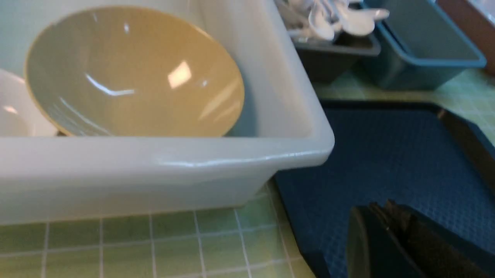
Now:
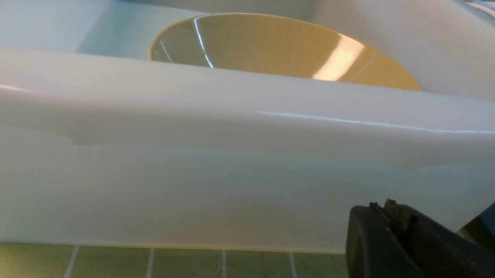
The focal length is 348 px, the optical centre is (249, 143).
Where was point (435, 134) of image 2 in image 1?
[204, 164]
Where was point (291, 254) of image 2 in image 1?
[150, 215]
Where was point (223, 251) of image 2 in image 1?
[101, 219]
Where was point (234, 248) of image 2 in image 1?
[108, 216]
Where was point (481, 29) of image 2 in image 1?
[278, 58]
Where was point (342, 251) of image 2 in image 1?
[186, 209]
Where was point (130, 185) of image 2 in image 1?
[22, 197]
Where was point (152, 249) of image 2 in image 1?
[47, 224]
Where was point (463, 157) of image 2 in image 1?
[225, 171]
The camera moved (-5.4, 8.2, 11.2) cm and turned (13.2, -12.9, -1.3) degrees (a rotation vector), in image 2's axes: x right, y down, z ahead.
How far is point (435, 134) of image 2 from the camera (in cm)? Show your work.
In image 1: (204, 164)
Lens distortion: small
With the camera's turn undone = (204, 164) rotated by (-13.2, 12.9, 1.3) degrees = (281, 247)
Disparity in x = 281 - 435 = -154 px
Pixels from centre = 281 - 249 = 32 px
Depth = (focal length × move right - pixels from centre × move ahead) / disparity = (348 × (-5.4) - 32 × 11.2) / (-154) = (-1879.2 - 358.4) / (-154) = -2237.6 / (-154) = 14.5 cm
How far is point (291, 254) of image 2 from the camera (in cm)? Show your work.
In image 1: (150, 215)
Lens distortion: small
With the camera's turn undone = (150, 215) rotated by (-13.2, 12.9, 1.3) degrees = (224, 298)
Disparity in x = 224 - 291 = -67 px
Pixels from centre = 224 - 249 = -25 px
Depth = (focal length × move right - pixels from centre × move ahead) / disparity = (348 × (-5.4) - (-25) × 11.2) / (-67) = (-1879.2 - (-280)) / (-67) = -1599.2 / (-67) = 23.9 cm
